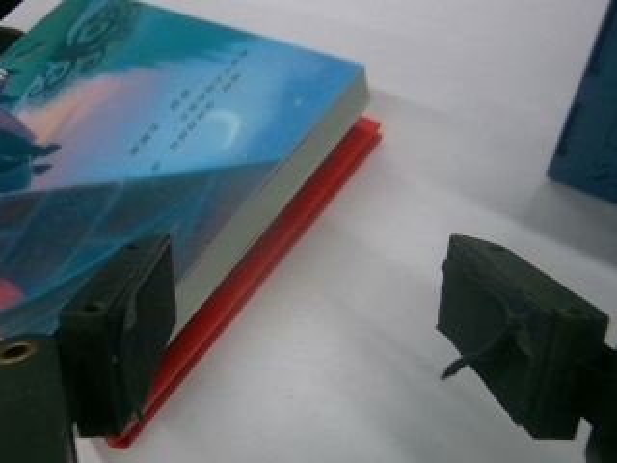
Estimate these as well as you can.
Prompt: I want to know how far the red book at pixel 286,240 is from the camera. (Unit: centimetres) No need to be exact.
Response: around 18 cm

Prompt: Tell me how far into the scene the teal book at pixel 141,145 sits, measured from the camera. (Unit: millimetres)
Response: around 175 mm

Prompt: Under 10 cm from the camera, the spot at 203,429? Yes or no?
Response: no

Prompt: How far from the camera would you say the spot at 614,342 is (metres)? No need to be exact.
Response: around 0.14 m

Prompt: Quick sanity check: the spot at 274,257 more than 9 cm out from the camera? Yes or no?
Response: yes

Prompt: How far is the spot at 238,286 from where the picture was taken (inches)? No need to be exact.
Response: around 7 in

